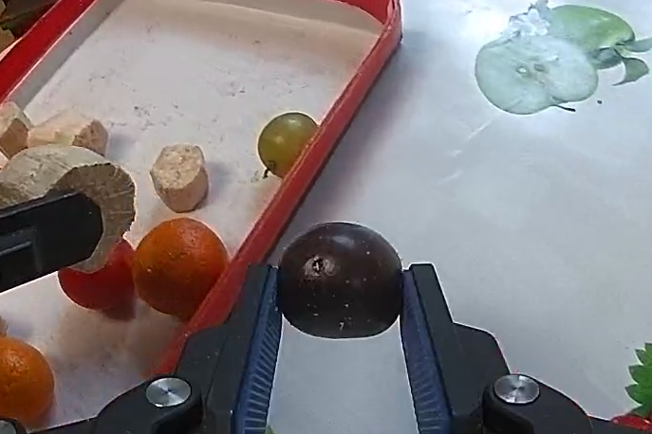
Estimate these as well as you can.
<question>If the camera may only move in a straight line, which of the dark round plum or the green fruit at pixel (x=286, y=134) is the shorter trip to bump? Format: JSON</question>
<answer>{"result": "the dark round plum"}</answer>
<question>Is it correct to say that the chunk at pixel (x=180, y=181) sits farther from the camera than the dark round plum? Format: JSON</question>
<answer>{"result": "yes"}</answer>
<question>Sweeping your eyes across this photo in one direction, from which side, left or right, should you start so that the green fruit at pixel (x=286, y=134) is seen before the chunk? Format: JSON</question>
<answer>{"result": "right"}</answer>
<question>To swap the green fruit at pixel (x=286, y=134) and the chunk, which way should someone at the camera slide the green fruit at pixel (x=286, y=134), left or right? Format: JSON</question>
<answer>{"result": "left"}</answer>
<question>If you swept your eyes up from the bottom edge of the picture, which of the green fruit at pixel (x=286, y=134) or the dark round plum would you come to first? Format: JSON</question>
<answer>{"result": "the dark round plum"}</answer>
